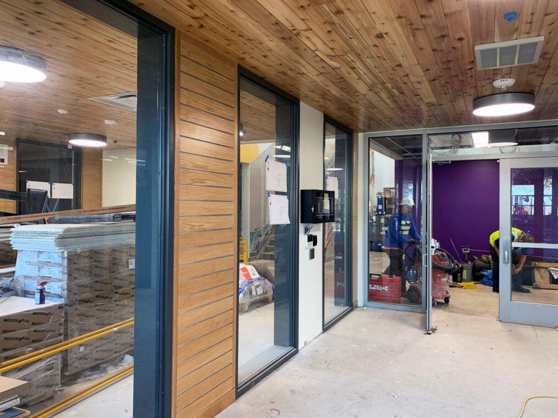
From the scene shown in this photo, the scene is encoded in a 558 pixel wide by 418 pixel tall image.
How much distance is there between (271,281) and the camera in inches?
154

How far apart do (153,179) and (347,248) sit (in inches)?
142

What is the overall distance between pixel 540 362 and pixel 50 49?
4.66 m

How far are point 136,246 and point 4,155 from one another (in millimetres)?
899

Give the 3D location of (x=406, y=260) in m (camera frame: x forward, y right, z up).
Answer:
(5.53, 1.73, -0.69)

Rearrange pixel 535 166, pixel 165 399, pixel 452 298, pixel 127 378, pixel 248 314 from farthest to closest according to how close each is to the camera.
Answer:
pixel 452 298 → pixel 535 166 → pixel 248 314 → pixel 127 378 → pixel 165 399

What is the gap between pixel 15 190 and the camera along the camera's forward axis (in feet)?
7.47

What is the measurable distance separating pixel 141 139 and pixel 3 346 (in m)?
1.49

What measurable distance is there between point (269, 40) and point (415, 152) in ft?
11.6

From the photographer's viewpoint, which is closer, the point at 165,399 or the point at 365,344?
the point at 165,399

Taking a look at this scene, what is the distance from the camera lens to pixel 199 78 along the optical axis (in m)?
2.52

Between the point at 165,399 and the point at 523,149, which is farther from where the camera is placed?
the point at 523,149

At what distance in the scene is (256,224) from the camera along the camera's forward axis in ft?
11.9

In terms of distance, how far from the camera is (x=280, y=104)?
3750mm

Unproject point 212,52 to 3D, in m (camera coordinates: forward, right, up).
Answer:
(2.65, -0.43, 1.02)

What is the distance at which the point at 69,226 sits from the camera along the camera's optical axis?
2782 millimetres

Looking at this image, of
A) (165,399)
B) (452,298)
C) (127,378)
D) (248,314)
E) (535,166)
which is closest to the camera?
(165,399)

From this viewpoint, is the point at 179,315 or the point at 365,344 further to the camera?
the point at 365,344

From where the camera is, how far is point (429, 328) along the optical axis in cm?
451

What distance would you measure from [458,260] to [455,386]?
576 cm

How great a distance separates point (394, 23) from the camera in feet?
7.58

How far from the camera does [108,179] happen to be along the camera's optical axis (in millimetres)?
2952

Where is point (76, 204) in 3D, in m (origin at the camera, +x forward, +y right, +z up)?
(2.82, -1.39, 0.03)
